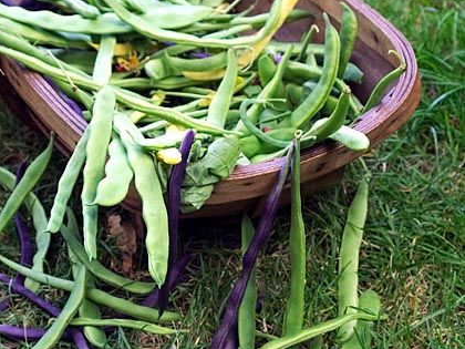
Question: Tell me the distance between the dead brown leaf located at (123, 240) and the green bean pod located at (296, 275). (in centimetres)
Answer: approximately 15.7 cm

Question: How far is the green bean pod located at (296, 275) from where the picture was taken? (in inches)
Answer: approximately 40.8 in

